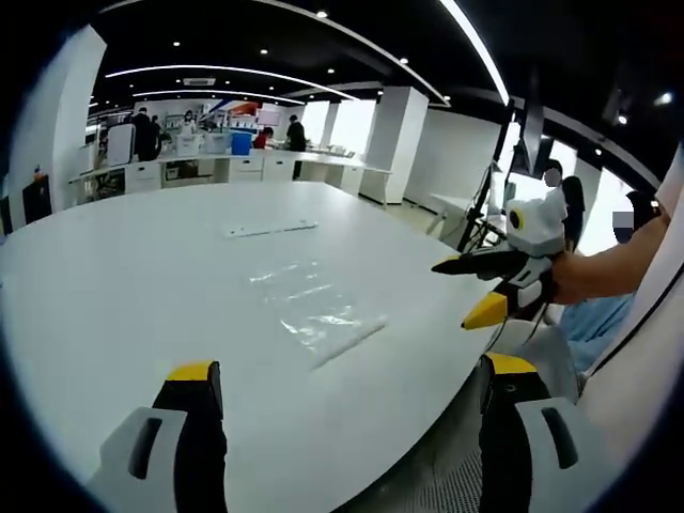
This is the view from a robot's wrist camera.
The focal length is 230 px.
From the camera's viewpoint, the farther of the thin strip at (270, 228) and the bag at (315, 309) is the thin strip.
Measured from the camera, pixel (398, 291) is 483 mm away.
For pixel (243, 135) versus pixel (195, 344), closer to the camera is pixel (195, 344).
